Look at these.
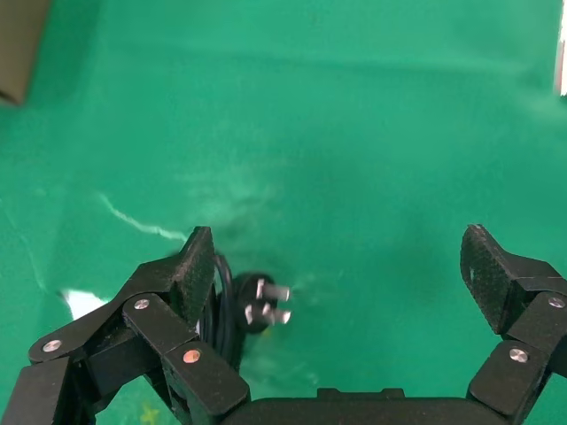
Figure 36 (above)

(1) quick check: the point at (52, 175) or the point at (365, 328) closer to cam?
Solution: point at (365, 328)
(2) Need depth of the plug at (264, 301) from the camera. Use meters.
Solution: 0.228
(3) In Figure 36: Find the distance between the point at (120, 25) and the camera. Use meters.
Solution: 0.294
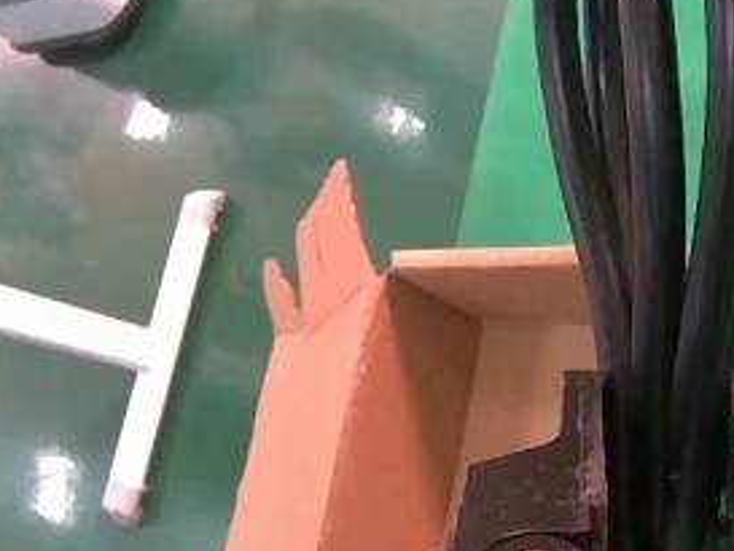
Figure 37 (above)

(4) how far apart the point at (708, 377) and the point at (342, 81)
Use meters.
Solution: 1.559
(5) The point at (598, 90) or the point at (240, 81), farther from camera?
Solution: point at (240, 81)
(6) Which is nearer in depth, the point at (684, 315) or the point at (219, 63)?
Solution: point at (684, 315)
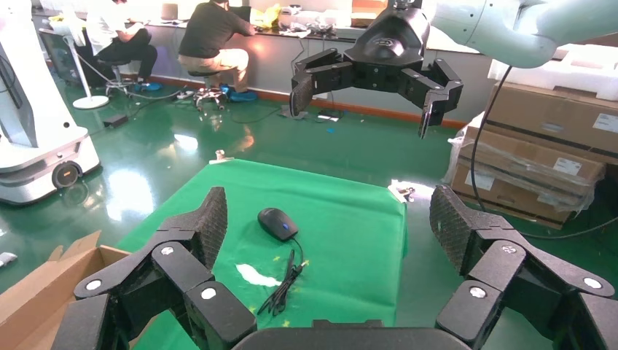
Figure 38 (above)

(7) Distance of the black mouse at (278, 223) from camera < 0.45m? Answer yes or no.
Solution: no
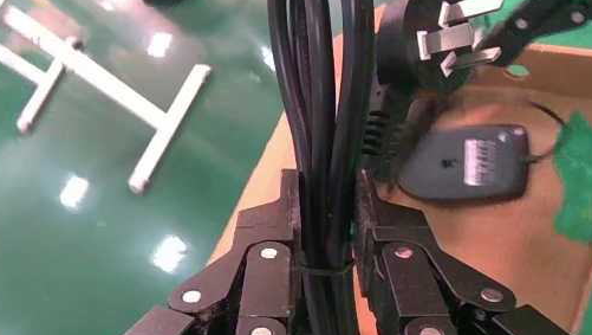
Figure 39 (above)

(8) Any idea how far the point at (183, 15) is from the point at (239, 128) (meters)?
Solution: 0.632
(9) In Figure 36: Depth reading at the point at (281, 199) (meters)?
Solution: 0.260
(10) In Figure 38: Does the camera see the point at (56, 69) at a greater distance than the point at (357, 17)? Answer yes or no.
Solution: yes
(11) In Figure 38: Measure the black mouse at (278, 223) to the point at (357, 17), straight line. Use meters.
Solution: 2.734
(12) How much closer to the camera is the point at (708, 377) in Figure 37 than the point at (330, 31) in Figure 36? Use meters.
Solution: 0.128
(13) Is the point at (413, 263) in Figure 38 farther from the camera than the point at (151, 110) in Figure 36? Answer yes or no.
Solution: yes
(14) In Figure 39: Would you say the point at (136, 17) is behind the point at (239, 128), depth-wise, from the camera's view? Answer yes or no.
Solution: yes
